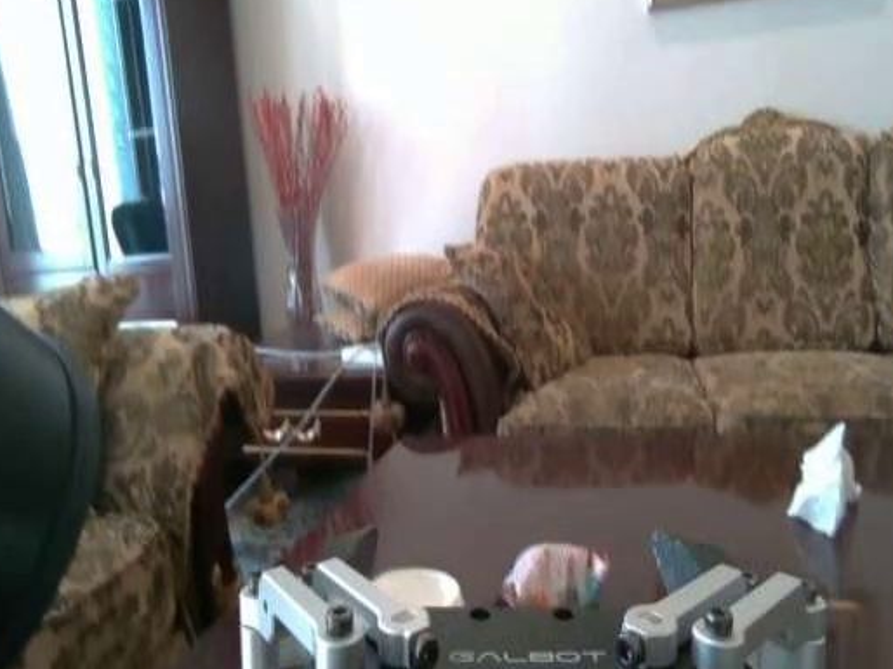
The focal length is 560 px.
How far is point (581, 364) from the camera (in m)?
1.749
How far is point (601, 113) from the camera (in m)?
2.159
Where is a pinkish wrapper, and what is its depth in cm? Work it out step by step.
Position in the image: (553, 576)
Edge pixels: (508, 576), (605, 576)
Size in the image = 605 - 508 = 97 px
Real size ≈ 8.8 cm
Depth = focal length · real size / size in the image = 560 · 8.8 / 97 = 50.8 cm
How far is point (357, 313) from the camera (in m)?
1.887
